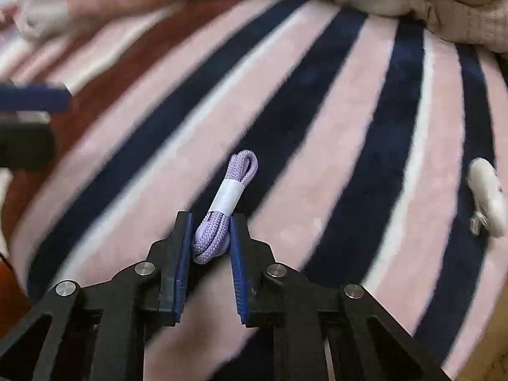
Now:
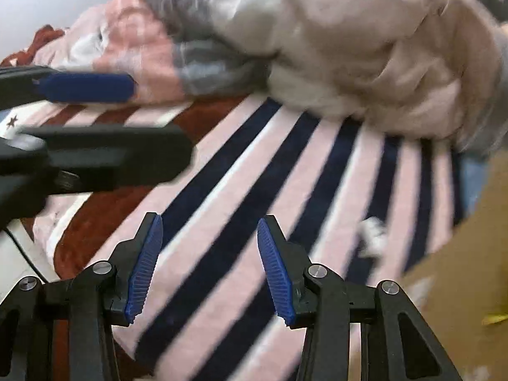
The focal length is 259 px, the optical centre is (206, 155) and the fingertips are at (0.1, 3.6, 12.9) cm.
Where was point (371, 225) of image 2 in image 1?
[490, 172]
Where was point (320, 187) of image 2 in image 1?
[387, 104]
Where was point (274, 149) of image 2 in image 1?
[306, 45]
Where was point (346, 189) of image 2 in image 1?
[430, 111]
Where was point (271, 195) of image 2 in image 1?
[310, 108]
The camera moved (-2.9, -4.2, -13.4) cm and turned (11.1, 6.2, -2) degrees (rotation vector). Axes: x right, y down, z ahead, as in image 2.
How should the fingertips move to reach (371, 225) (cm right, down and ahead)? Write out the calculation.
Same point in image 1: (490, 172)
Lens distortion: too large to triangulate
Estimated depth ≈ 22.0 cm
Right of the camera ≈ 17.1 cm
Down from the camera ≈ 7.2 cm
Offset = (right, down, depth) − fingertips = (17.1, 7.2, 22.0) − (0.1, 3.6, 12.9) = (17.0, 3.6, 9.1) cm
Between the fingers? no
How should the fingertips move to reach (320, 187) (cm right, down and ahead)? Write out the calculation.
Same point in image 1: (387, 104)
Lens distortion: too large to triangulate
Estimated depth ≈ 29.1 cm
Right of the camera ≈ 14.0 cm
Down from the camera ≈ 4.0 cm
Offset = (right, down, depth) − fingertips = (14.0, 4.0, 29.1) − (0.1, 3.6, 12.9) = (13.9, 0.4, 16.2) cm
Between the fingers? no
